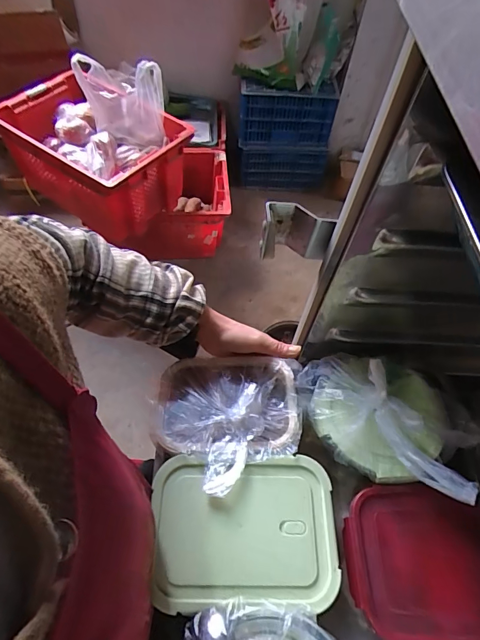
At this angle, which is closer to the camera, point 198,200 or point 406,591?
point 406,591

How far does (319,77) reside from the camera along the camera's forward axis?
53.25 inches

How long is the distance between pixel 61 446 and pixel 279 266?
53.54 inches

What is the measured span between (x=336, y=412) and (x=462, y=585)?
0.192 metres

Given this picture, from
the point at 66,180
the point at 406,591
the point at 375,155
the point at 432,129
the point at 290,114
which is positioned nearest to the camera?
the point at 432,129

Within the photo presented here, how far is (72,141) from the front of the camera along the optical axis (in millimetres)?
1416

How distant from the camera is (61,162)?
1.238 m

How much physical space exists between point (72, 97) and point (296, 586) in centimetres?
162.2

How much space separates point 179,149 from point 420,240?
3.602 feet

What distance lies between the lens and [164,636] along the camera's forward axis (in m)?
0.374

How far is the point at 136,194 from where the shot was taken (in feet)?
4.163

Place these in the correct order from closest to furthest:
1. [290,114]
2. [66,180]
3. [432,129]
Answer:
[432,129] → [66,180] → [290,114]

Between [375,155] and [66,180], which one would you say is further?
[66,180]

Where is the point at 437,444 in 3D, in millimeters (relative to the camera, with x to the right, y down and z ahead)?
(214, 135, 431)

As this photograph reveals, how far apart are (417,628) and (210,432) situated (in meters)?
0.261

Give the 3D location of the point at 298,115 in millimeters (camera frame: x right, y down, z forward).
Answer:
(215, -756, 1480)

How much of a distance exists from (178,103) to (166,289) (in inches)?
65.36

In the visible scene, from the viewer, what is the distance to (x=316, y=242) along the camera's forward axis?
1.301 feet

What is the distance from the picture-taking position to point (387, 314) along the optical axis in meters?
0.446

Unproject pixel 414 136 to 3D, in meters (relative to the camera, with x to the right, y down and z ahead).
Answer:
(0.115, -0.122, 0.265)

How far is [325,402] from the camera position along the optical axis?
0.460m

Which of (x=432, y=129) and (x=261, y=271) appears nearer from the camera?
(x=432, y=129)

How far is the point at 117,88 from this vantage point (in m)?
1.396
